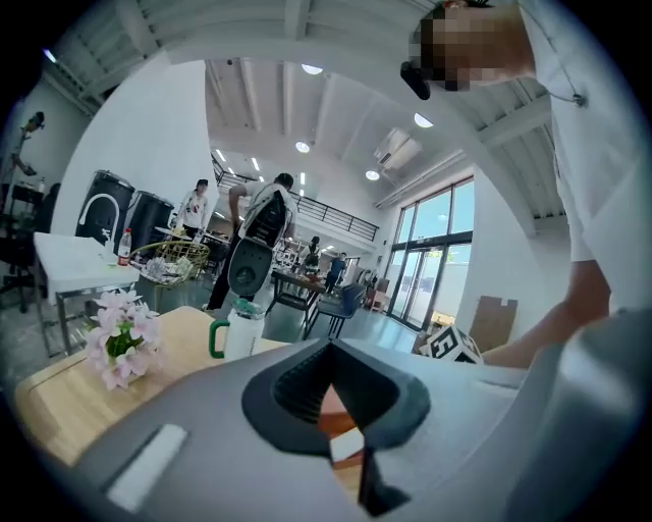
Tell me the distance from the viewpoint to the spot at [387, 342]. 2.60 meters
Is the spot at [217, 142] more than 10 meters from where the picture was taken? No
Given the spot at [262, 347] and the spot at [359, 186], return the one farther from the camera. The spot at [359, 186]
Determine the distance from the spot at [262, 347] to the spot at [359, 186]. 6.98 meters
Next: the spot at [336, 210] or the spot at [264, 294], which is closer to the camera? The spot at [264, 294]
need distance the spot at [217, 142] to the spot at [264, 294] 7.29 meters
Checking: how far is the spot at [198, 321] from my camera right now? 0.53 meters
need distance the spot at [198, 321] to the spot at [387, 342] 2.94 meters
